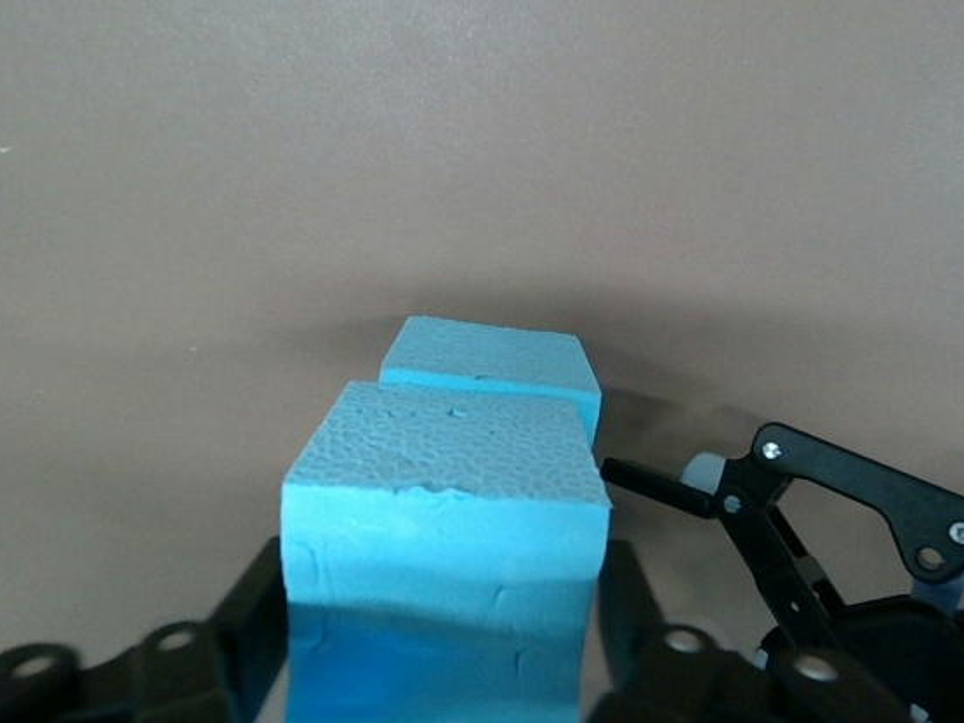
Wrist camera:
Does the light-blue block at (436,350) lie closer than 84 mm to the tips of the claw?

Yep.

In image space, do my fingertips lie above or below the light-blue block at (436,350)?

Below.

